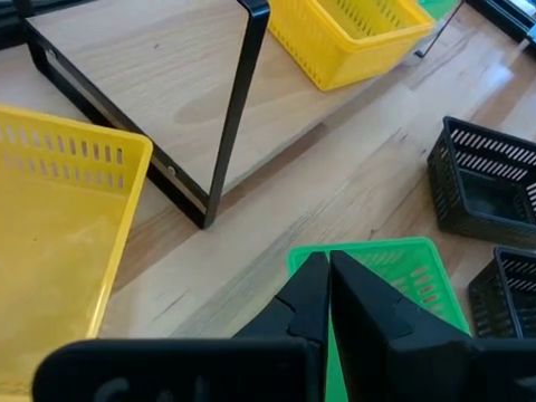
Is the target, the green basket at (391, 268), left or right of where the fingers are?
Right for the green basket at (391, 268).
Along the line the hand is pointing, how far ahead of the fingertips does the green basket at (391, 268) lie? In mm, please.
Around 150 mm to go.
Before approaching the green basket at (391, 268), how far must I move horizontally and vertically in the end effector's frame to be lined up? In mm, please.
You'd move 65 mm to the right and 86 mm down.
